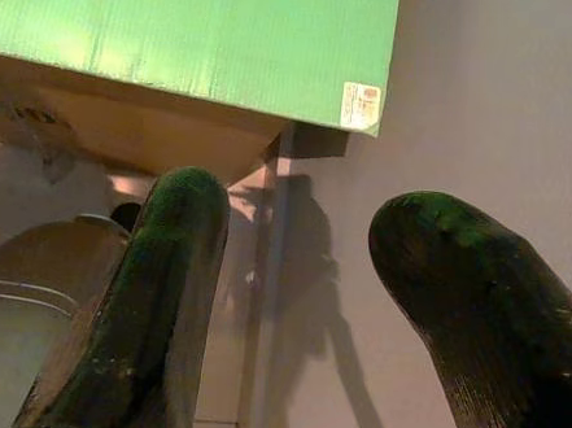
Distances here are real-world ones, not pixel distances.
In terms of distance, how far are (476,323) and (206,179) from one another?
0.051 m

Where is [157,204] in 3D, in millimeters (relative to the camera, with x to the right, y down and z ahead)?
(-21, -2, 84)

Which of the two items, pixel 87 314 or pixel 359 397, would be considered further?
pixel 359 397

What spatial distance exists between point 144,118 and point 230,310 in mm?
403

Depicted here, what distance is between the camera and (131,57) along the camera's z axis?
280 mm

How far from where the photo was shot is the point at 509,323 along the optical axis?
2.64 inches

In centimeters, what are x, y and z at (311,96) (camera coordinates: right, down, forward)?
(1.5, -6.7, 29.8)

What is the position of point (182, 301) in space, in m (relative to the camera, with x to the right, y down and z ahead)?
(-0.013, 0.011, 0.066)

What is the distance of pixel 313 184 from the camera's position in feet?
1.931

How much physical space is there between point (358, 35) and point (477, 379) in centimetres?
26.1

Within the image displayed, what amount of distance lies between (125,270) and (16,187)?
663 mm

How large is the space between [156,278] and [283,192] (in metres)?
0.645

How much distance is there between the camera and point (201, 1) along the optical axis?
0.283 meters

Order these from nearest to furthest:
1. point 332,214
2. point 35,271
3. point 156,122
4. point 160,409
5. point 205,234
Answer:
point 160,409 → point 205,234 → point 35,271 → point 156,122 → point 332,214

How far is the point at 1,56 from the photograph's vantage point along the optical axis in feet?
0.901

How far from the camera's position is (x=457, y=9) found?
1.016 feet

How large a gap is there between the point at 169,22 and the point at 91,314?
25.2 cm

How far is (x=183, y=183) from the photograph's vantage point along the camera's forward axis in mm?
91

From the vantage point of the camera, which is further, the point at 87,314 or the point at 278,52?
the point at 278,52

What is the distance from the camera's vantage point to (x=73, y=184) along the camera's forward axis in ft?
2.185

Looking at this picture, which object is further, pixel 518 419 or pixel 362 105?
pixel 362 105

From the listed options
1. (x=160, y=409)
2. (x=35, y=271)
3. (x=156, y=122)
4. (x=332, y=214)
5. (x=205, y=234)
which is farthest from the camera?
(x=332, y=214)

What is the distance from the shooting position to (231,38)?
288 millimetres
